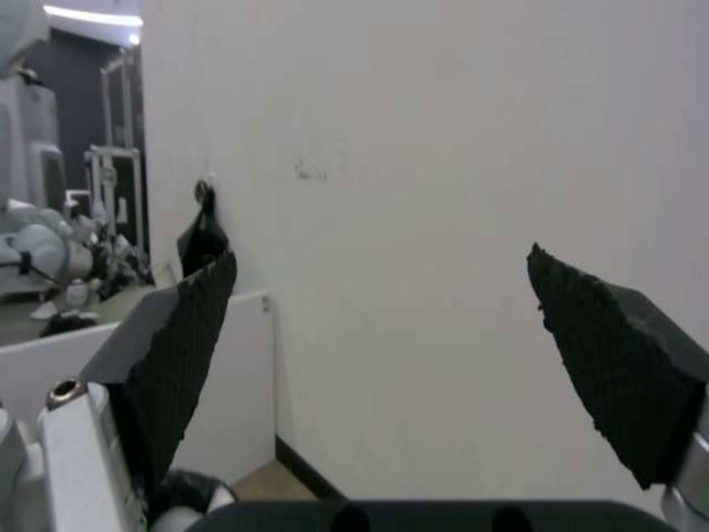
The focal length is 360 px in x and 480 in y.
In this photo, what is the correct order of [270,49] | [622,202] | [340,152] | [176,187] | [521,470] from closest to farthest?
[622,202], [521,470], [340,152], [270,49], [176,187]

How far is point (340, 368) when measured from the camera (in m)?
0.887

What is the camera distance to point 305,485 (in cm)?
101.2

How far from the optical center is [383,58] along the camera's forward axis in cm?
71.8

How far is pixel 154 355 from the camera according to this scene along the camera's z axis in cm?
8.1

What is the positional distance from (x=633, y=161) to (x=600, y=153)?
38 millimetres

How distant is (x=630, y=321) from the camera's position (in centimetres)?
8.3

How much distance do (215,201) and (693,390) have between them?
1349mm

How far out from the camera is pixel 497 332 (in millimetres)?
601

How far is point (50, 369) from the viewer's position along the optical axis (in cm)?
68.9

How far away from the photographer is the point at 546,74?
1.684ft

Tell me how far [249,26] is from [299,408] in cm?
84.1

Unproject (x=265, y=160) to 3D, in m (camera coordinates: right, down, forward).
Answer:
(-0.255, -0.231, 1.040)

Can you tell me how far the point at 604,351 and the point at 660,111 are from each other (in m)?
0.485

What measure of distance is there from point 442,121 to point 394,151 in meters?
0.112

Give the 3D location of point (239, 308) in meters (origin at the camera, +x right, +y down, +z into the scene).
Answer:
(-0.307, 0.083, 0.968)

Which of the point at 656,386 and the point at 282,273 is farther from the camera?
the point at 282,273

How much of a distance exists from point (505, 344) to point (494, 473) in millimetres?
179

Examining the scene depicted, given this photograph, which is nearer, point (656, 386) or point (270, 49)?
point (656, 386)

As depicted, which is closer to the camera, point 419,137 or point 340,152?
point 419,137

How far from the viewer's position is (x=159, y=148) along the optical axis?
63.95 inches

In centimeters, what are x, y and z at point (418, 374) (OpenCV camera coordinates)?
(13.0, 16.1, 72.4)

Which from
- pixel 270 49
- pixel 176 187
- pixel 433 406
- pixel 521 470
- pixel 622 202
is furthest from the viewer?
pixel 176 187
